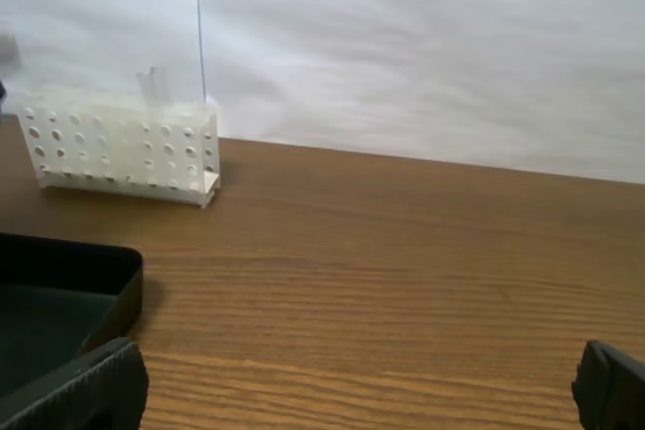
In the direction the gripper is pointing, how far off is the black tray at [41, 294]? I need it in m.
0.195 m

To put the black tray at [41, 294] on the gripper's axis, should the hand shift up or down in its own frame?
Down

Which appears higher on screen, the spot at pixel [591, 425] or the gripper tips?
The gripper tips

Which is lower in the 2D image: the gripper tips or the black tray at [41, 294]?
The gripper tips

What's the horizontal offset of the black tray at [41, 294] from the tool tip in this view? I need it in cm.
Left by 24.5 cm

